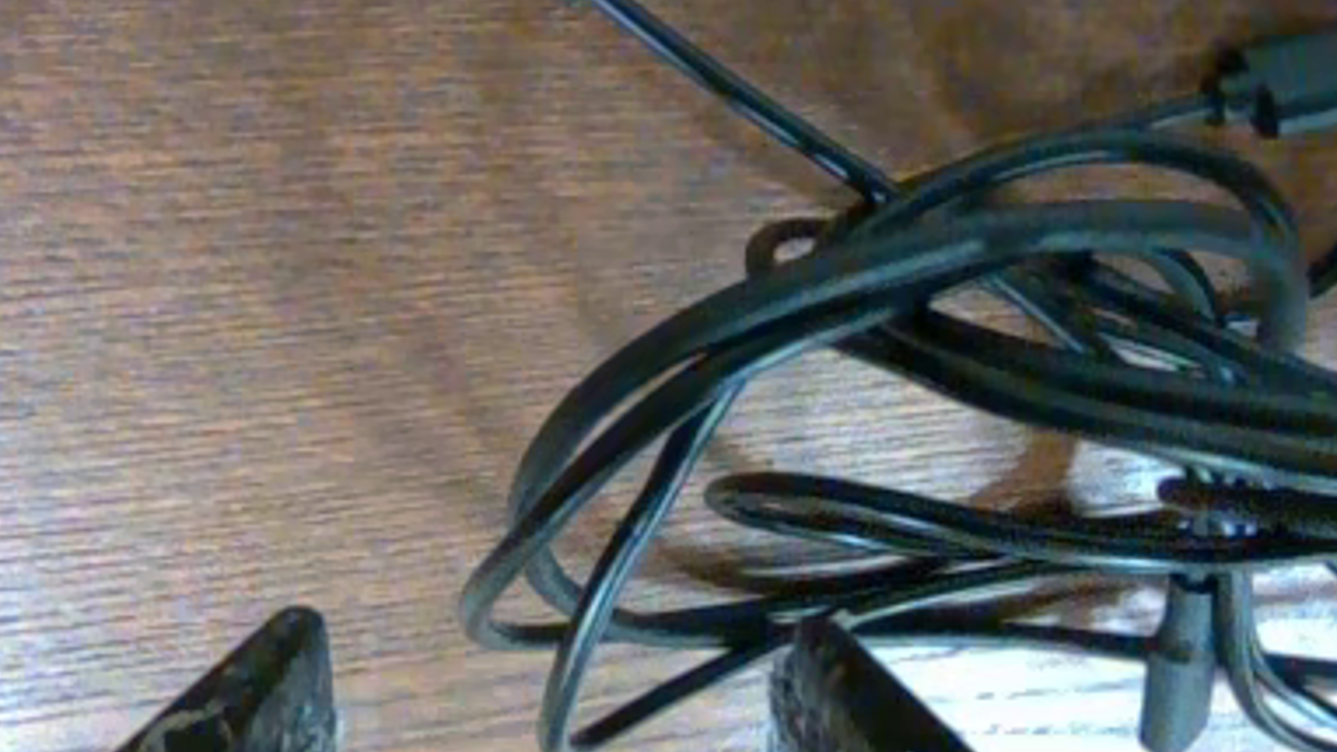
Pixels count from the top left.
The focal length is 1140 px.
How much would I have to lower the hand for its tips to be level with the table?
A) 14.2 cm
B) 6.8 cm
B
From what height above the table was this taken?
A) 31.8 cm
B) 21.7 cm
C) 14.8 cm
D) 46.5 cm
C
